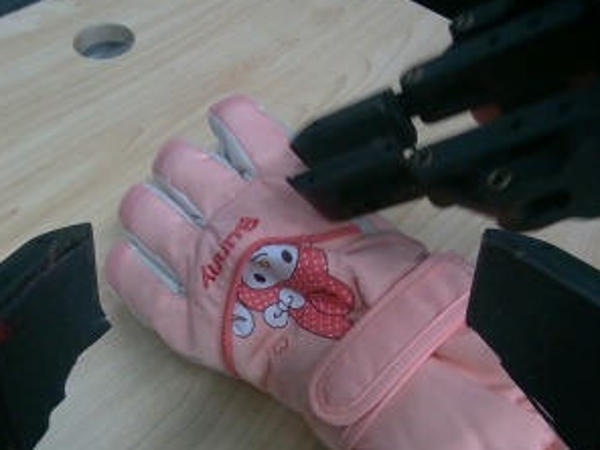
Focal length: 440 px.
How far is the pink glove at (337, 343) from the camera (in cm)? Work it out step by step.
Real span ≈ 7.5 cm
Endpoints: (290, 406), (415, 241)
Span in the image = √((415 − 290)² + (406 − 241)²) = 207 px
Depth = focal length × real span / span in the image = 440 × 7.5 / 207 = 15.9 cm
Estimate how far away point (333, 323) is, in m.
0.153
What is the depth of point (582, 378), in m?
0.067
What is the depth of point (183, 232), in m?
0.185
